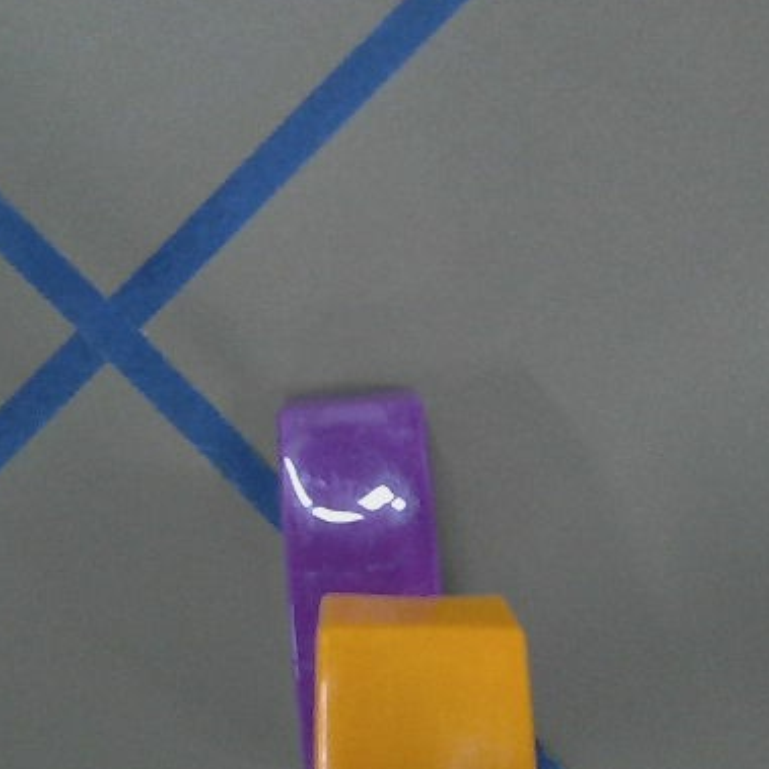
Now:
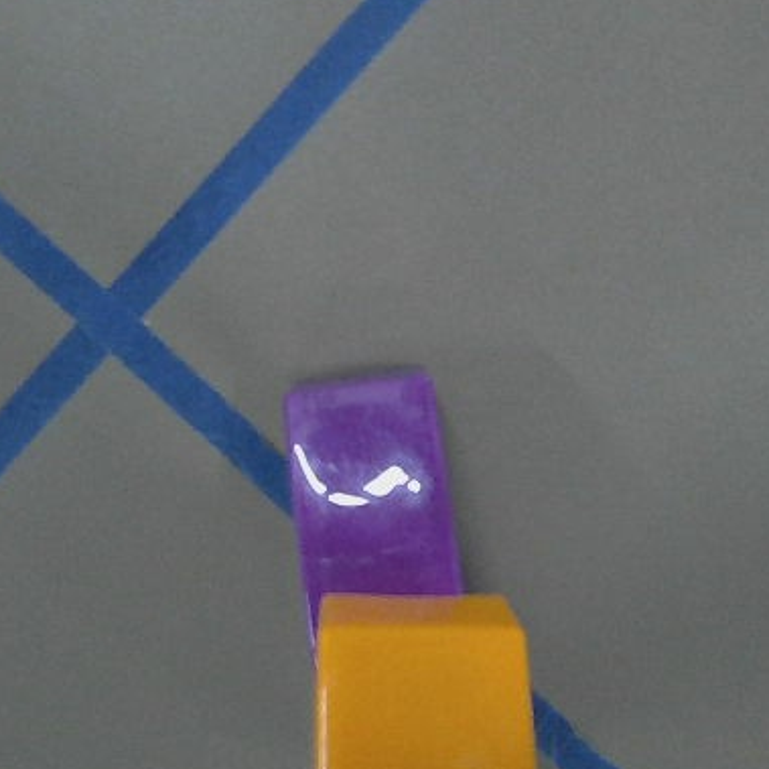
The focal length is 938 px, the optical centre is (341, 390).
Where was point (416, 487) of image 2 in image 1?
[402, 506]
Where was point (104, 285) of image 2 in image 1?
[105, 294]
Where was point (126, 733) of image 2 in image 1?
[106, 735]
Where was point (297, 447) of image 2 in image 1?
[287, 461]
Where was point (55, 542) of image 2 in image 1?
[45, 544]
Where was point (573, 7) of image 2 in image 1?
[574, 48]
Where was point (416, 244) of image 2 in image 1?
[413, 270]
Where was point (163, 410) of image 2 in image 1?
[157, 420]
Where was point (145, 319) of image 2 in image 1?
[143, 330]
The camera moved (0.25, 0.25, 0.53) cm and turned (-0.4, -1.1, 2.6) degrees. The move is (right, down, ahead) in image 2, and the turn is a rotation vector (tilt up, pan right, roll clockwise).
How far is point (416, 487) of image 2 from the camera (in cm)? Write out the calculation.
Match in image 1: (402, 506)
Lens distortion: small
With the camera's turn undone = (402, 506) rotated by (0.4, 1.1, -2.6) degrees = (425, 496)
Shift in x = 425 − 416 = 9 px, too small to triangulate
Depth by eye ≈ 19.0 cm
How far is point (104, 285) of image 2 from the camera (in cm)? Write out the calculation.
Match in image 1: (105, 294)
Lens distortion: small
With the camera's turn undone = (105, 294) rotated by (0.4, 1.1, -2.6) degrees = (120, 298)
Shift in x = 120 − 104 = 16 px
Pixels from centre = 120 − 341 = -221 px
Depth = (focal length × move right − pixels from centre × move ahead) / shift = (938 × 0.25 − (-221) × 0.53) / 16 = (234.5 − (-117.13)) / 16 = 351.63 / 16 = 22.0 cm
